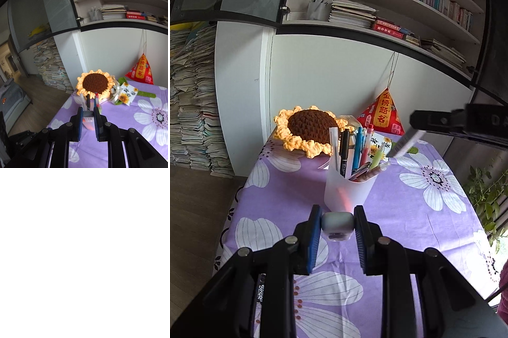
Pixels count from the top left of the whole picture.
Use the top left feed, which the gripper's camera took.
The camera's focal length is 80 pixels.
The flower card at x=127, y=95 is further than the pens at x=88, y=101 by how much (cm)? Round it.

The flower card at x=127, y=95 is farther by 7 centimetres.

For the log: distance between the green strip at x=146, y=94 and the pens at x=88, y=101 (cm)? Round it.

29 centimetres

Distance from camera to the point at x=109, y=38: does it exceed 82 centimetres? Write 1 for yes and 0 for no.

0

The point at x=43, y=63 closer than the green strip at x=146, y=94? Write 1 for yes and 0 for no.

0

